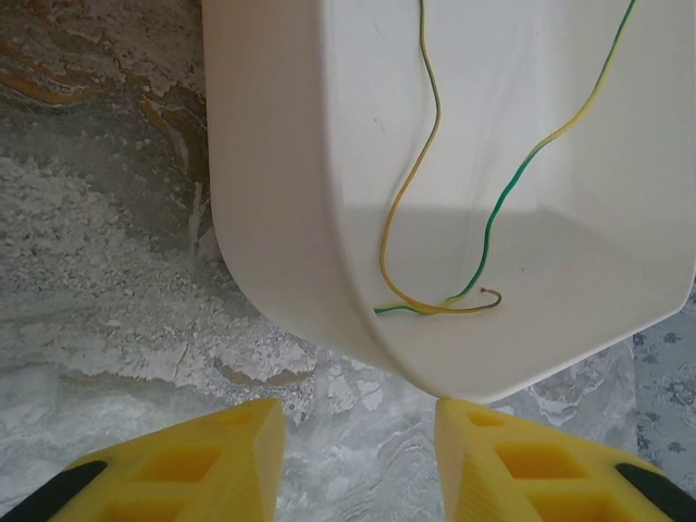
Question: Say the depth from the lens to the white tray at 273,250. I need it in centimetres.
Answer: 10.1

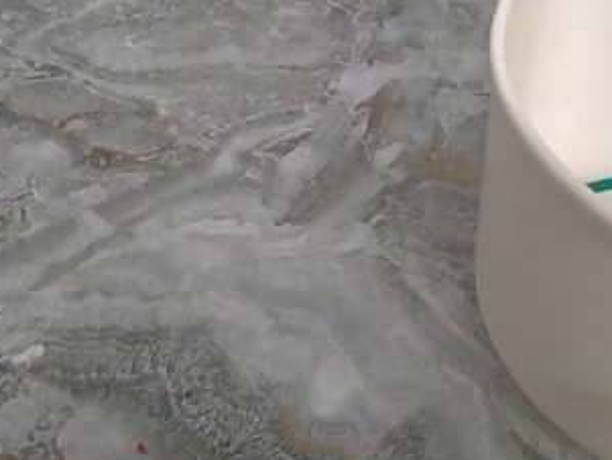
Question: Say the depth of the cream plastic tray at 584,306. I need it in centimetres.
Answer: 12.6

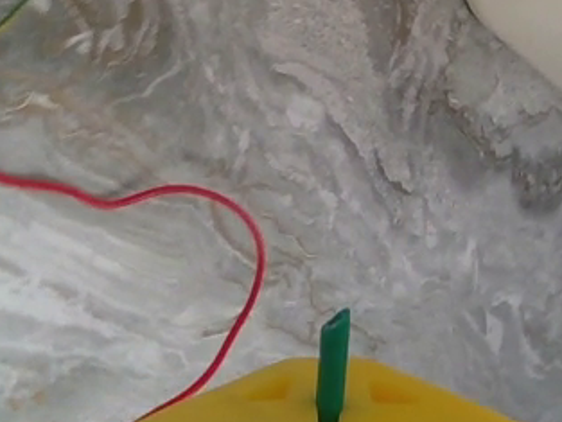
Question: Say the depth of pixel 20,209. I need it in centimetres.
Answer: 21.3

